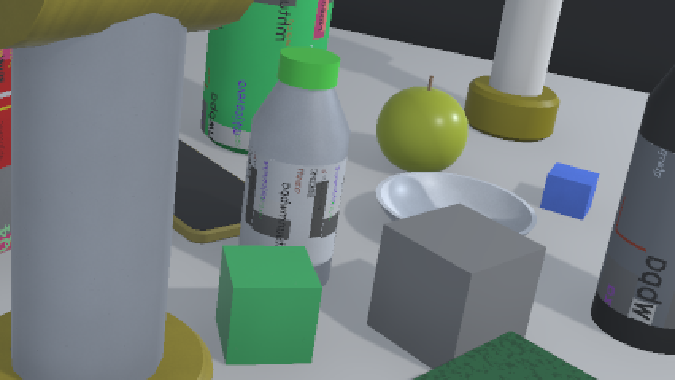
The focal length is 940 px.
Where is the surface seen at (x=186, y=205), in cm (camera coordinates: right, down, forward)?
(-8.8, 0.9, 55.0)

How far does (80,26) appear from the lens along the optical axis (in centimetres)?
27.2

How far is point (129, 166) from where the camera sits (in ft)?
0.99

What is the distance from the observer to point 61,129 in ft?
0.96

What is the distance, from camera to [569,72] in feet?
3.23

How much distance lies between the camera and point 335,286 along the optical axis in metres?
0.50

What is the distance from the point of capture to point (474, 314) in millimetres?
426

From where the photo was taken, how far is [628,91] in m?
0.96

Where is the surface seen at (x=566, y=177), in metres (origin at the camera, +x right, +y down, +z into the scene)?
(0.153, -0.009, 0.630)

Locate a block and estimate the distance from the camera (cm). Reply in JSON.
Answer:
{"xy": [451, 283], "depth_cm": 42.2}

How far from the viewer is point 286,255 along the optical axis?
1.446 feet
